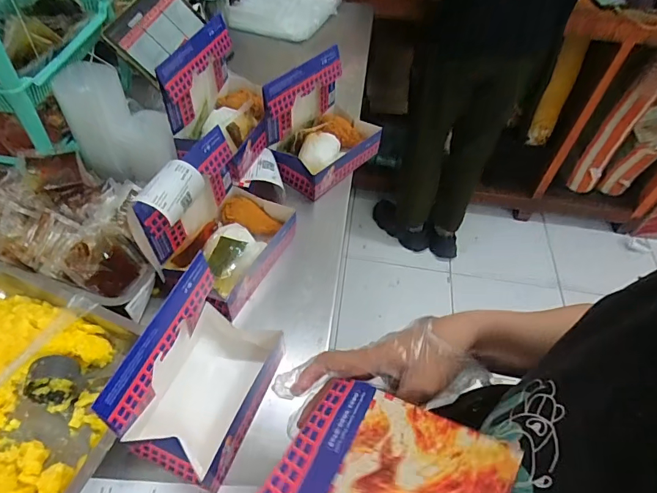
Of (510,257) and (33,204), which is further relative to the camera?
(510,257)

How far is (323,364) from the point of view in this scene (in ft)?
1.246

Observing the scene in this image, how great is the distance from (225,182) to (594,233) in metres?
1.846

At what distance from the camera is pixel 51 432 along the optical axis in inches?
18.93

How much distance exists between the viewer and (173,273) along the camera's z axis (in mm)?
572

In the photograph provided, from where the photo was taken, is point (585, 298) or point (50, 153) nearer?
point (50, 153)

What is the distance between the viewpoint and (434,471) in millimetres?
281

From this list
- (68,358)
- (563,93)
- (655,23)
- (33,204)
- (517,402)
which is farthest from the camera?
(563,93)

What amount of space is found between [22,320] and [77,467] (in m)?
0.197

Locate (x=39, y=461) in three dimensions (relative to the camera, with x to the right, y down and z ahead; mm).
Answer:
(-308, 229, 440)

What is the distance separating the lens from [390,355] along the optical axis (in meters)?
0.356

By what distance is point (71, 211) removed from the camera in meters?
0.615

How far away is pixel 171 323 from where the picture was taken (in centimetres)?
41.7

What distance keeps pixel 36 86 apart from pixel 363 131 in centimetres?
53.1

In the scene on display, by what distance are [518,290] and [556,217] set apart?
0.432 m

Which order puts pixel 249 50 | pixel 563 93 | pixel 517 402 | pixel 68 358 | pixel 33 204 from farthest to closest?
pixel 563 93
pixel 249 50
pixel 33 204
pixel 68 358
pixel 517 402

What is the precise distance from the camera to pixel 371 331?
1.705 metres

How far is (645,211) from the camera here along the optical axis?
1903 millimetres

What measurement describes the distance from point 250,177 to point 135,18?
42.7 centimetres

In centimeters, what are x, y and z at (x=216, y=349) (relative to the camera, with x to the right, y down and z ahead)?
(-14.0, 12.9, 53.4)

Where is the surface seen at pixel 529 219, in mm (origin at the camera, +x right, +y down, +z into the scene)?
(873, -119, 1983)

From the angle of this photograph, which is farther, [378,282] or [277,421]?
[378,282]

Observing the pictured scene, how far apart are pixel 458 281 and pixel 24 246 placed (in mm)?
1554
